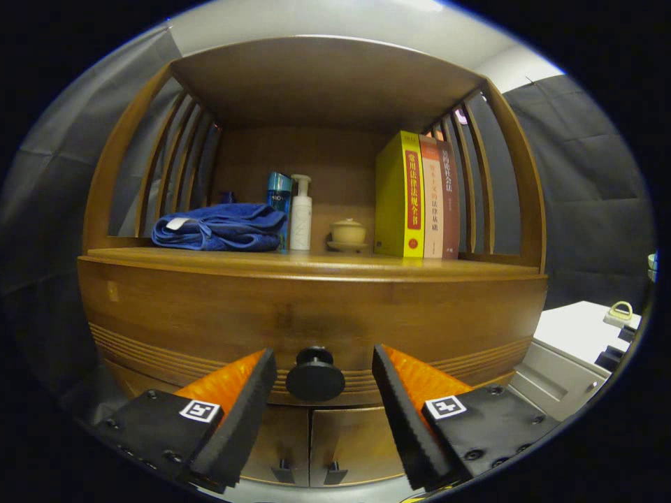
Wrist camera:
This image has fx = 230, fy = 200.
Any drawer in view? Yes.
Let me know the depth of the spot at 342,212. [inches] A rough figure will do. Roughly 22 in.
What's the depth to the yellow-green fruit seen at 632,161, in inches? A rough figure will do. I can't spot any yellow-green fruit.
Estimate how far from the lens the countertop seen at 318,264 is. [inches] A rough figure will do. Around 7 in.
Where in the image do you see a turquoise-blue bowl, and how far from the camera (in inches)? There isn't a turquoise-blue bowl in this view.
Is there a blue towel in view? Yes.
